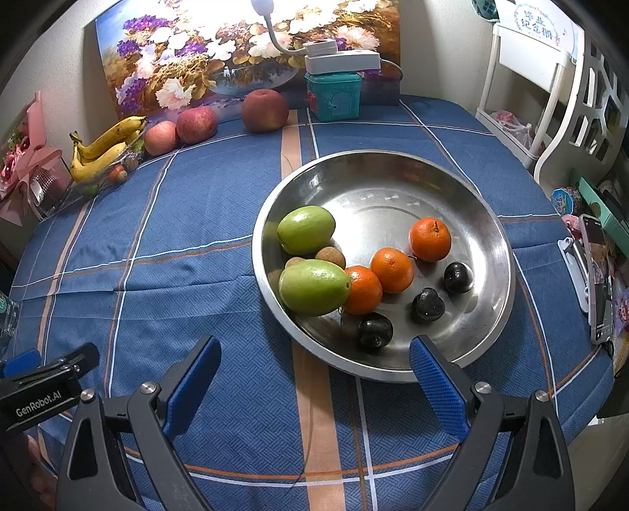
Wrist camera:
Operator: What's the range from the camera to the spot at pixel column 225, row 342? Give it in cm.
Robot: I'd estimate 18.0 cm.
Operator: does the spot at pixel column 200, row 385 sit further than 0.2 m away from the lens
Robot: No.
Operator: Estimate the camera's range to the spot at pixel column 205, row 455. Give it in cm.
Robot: 13.2 cm from the camera.
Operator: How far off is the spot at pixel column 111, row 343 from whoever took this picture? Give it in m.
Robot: Its depth is about 0.179 m.
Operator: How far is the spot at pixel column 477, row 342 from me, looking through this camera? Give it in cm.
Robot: It's 13.6 cm away.
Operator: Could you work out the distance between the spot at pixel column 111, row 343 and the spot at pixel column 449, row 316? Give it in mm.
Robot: Close to 330 mm.
